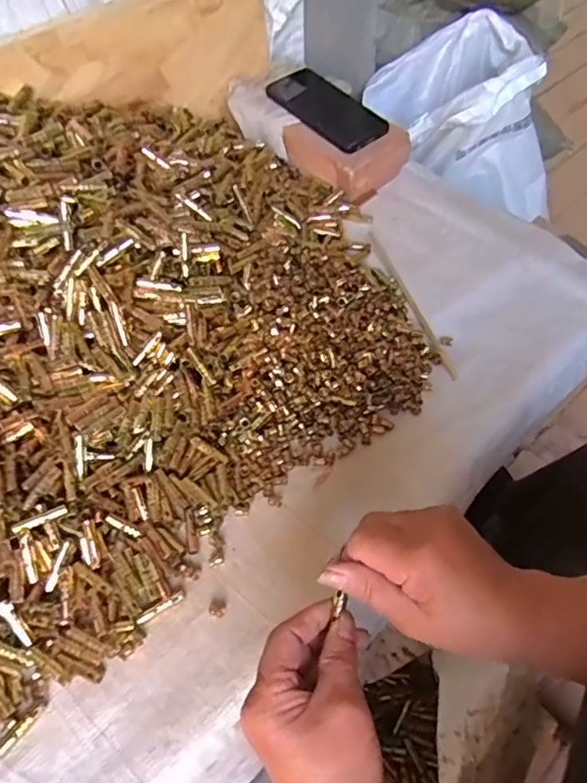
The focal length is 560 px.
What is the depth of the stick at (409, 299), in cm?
63.5
